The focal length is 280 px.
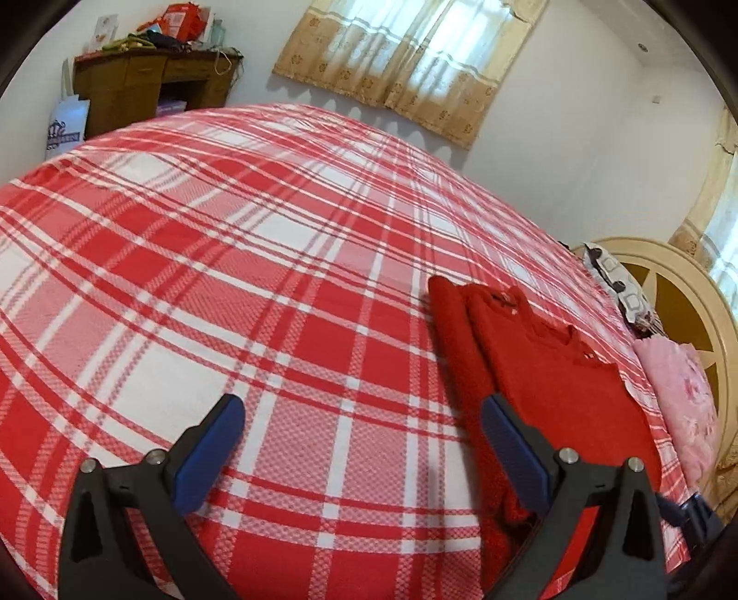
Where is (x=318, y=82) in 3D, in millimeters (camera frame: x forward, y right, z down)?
(1412, -285, -1557)

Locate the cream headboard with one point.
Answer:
[669,286]

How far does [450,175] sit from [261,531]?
1.001 metres

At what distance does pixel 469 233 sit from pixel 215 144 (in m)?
0.389

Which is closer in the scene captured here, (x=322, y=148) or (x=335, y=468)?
(x=335, y=468)

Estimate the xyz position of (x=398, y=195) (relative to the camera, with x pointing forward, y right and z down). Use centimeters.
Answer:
(39.3, 5.7, -17.9)

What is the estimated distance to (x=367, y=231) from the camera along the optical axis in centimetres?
27.3

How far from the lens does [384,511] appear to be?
105mm

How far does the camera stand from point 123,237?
0.135 metres

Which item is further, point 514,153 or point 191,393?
point 514,153

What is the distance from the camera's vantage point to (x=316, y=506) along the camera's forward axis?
9.6 centimetres

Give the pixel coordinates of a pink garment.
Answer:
(683,397)

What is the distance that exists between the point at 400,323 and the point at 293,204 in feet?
0.508

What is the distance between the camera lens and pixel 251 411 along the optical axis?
11.4 cm

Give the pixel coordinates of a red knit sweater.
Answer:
[554,383]

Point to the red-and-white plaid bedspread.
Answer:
(231,259)

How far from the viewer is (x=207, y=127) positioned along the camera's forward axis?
0.304 metres

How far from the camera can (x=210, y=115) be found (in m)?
0.366

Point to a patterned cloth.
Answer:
(618, 286)

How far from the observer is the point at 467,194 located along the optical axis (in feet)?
2.264

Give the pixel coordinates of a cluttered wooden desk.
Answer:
(152, 79)

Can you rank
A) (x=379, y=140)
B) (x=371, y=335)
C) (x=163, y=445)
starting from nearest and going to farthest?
1. (x=163, y=445)
2. (x=371, y=335)
3. (x=379, y=140)

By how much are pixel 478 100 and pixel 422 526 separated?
6.937 feet
